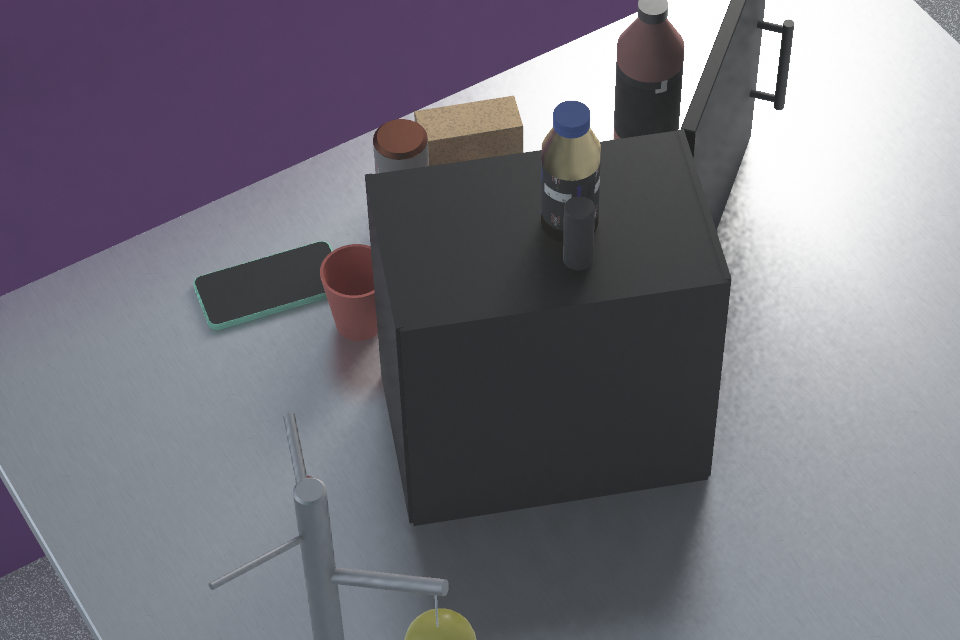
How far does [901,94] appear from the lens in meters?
2.451

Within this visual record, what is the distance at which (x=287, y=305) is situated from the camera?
2.276 m

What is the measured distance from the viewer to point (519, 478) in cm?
209.2

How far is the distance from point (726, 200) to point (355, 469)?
0.486 metres

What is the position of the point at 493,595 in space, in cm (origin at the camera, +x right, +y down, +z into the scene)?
(1.2, 24.6, 207.3)

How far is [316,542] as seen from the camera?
1.736 m

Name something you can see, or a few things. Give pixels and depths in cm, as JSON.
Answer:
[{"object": "bottle", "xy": [648, 74], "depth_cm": 230.5}, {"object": "phone", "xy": [262, 286], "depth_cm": 229.1}]

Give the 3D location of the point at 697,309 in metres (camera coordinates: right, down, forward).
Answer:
(0.182, -0.009, 1.945)

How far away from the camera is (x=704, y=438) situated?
209.5 centimetres

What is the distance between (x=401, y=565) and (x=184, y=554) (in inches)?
7.78

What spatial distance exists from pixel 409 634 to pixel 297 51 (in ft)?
3.508

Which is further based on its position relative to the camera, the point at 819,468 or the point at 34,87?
the point at 34,87

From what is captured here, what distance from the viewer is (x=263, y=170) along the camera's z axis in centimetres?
282.0

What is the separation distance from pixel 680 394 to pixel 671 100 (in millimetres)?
422

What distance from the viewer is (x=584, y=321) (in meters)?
1.930

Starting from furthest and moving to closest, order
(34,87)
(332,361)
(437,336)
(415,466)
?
(34,87)
(332,361)
(415,466)
(437,336)

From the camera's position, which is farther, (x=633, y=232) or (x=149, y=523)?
(x=149, y=523)

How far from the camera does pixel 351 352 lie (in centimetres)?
224.8
